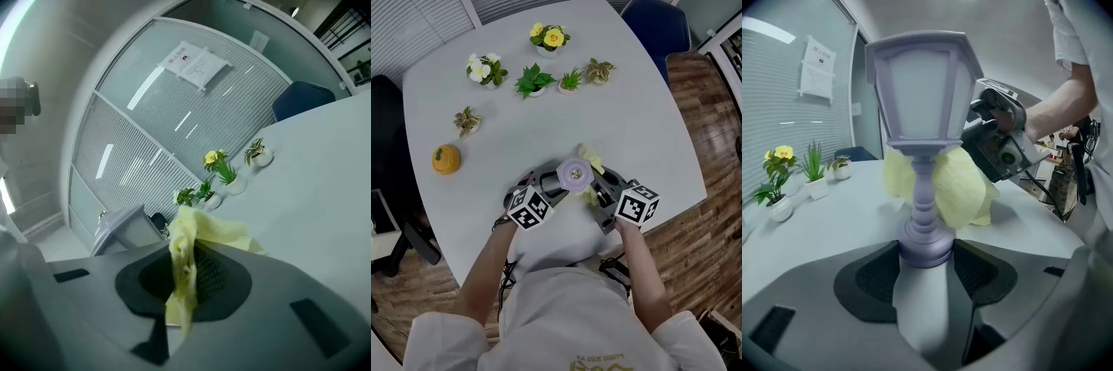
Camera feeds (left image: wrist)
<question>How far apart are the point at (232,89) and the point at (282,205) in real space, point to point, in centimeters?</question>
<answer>87.1 cm</answer>
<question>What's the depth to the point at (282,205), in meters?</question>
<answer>0.149 m</answer>
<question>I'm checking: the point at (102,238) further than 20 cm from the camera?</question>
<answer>no</answer>
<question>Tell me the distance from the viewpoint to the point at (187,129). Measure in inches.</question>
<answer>30.3 in</answer>
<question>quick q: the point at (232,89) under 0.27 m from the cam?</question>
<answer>no</answer>
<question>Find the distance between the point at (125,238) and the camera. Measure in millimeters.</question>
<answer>84 mm</answer>
